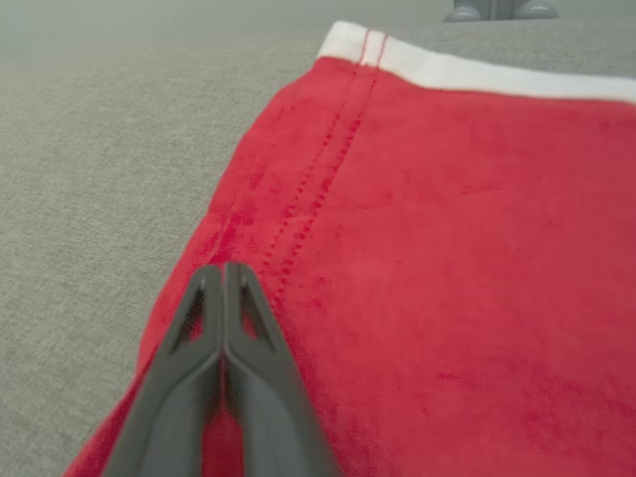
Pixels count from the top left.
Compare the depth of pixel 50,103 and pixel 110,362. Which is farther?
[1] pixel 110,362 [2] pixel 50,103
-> 2
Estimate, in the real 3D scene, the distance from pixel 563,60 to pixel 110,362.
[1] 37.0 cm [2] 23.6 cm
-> 2
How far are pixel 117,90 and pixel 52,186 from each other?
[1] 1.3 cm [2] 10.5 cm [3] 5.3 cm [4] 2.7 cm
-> 2
